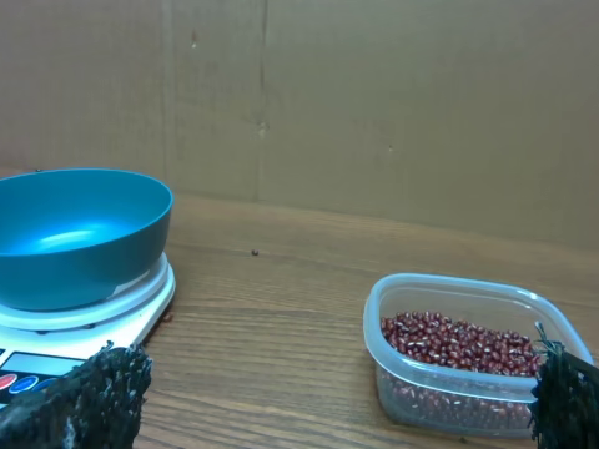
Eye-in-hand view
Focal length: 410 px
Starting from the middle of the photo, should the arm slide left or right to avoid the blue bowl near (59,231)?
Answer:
right
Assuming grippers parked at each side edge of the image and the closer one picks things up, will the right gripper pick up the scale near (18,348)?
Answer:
no
